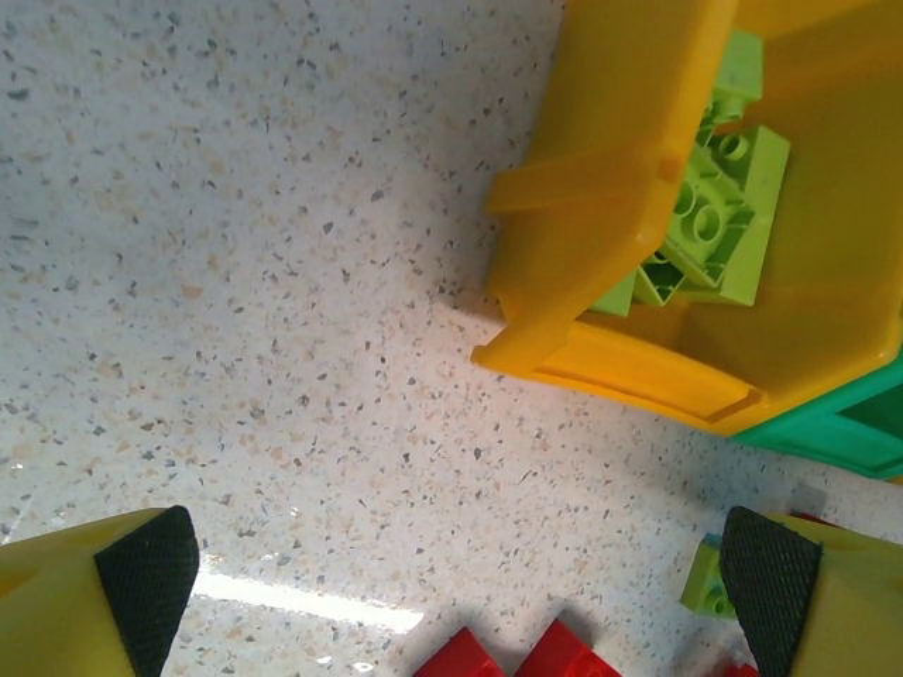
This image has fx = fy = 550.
1. Is the lime green lego @ column 703, row 595 leftwards compared to the claw? Reply YES or NO.
NO
2. In the direction the fingers point, how far is the red lego @ column 559, row 655 ahead of the jaws?
Approx. 6.8 centimeters.
3. Quick one: depth of the lime green lego @ column 703, row 595?
Estimated at 25.7 centimeters.
4. Say the move that gets the fingers lined up with the red lego @ column 559, row 655.
The move is 4.0 centimeters to the right and 13.7 centimeters down.
5. For the hand to aim right at the lime green lego @ column 703, row 595, up or down according to its camera?
It has to go down to point at the lime green lego @ column 703, row 595.
